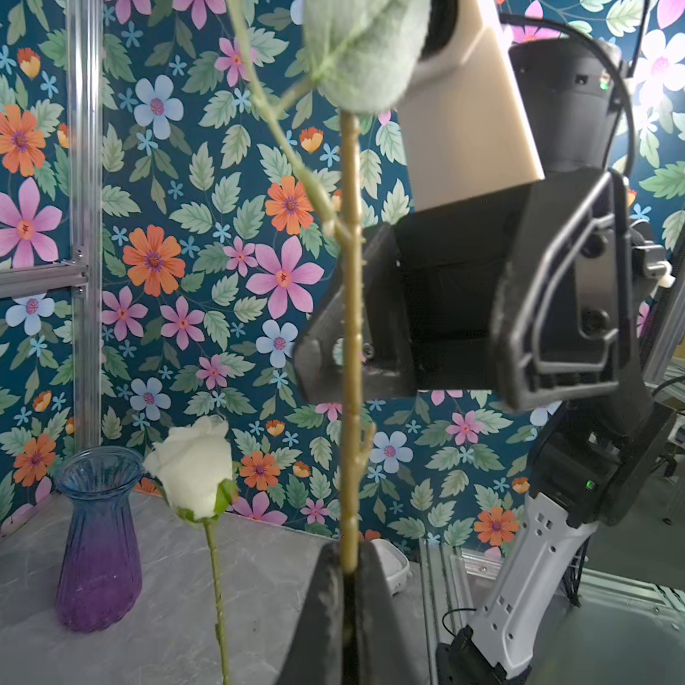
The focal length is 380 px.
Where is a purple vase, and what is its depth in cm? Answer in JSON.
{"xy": [97, 476], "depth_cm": 51.7}
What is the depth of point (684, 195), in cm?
59.5
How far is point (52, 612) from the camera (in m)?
0.550
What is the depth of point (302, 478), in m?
0.821
